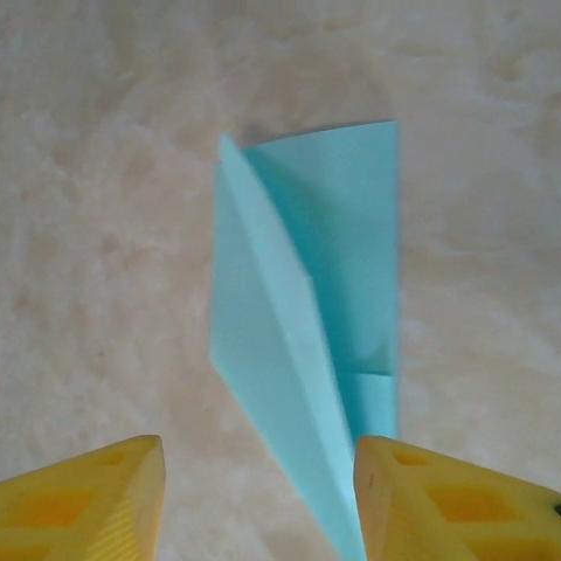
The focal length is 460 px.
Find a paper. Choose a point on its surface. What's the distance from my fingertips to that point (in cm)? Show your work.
Where the fingertips would meet: pixel (260, 459), depth ≈ 9.3 cm
Paper: pixel (305, 297), depth ≈ 19.5 cm
Ahead = object depth − fingertip depth = 19.5 − 9.3 = 10.2 cm
Right of the fingertips ≈ 2.0 cm
Down from the fingertips ≈ -3.0 cm
Total distance = √(ahead² + right² + down²) = √(10.2² + 2.0² + (-3.0)²) = 10.8 cm
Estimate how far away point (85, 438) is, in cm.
29.6
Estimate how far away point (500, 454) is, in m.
0.154
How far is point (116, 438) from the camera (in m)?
0.278
